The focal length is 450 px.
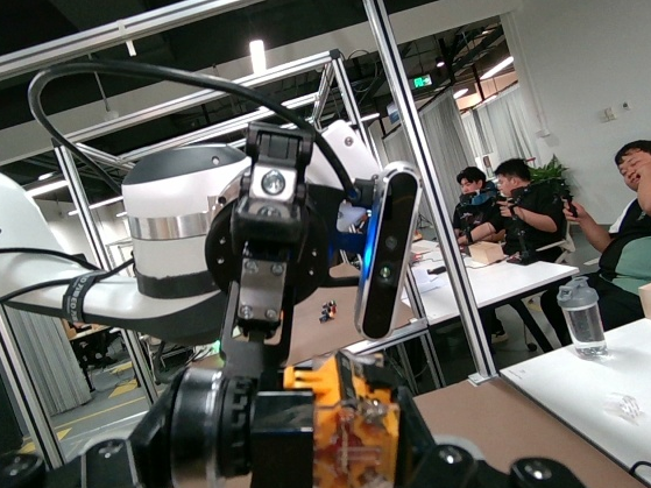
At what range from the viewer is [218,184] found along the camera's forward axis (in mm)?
342

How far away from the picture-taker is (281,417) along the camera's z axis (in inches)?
4.91

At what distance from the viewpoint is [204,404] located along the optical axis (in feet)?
0.416

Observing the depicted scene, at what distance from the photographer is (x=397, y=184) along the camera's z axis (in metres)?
0.266

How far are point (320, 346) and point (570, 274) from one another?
3.801 ft

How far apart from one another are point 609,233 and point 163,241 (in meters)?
2.553

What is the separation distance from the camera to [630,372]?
106.5 cm

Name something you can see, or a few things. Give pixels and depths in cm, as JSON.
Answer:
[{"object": "switch", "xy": [342, 439], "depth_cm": 12.5}]

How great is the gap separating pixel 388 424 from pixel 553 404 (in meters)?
1.089

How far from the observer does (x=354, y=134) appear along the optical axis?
0.983 feet

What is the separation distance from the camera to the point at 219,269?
27.0cm

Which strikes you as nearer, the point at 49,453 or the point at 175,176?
the point at 175,176

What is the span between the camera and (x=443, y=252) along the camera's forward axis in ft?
4.076

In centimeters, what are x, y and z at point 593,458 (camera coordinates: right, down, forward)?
(49.7, 39.8, 83.4)

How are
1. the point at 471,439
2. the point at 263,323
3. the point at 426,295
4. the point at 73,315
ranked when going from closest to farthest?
the point at 263,323 < the point at 73,315 < the point at 471,439 < the point at 426,295

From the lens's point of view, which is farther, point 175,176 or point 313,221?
point 175,176

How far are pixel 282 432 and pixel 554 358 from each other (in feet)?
4.352

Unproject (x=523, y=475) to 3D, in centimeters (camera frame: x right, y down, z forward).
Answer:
(4.5, 5.3, 10.2)
